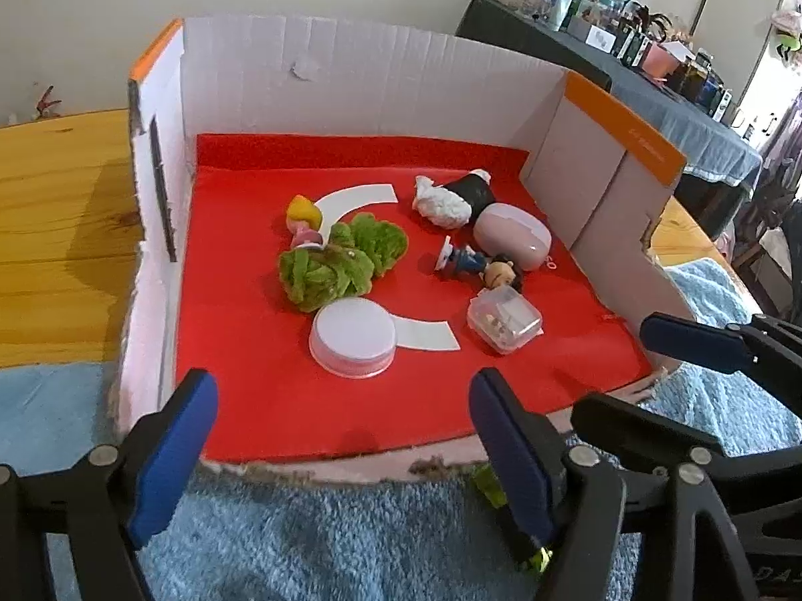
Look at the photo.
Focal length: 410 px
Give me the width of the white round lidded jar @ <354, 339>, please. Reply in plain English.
About 0.038 m.
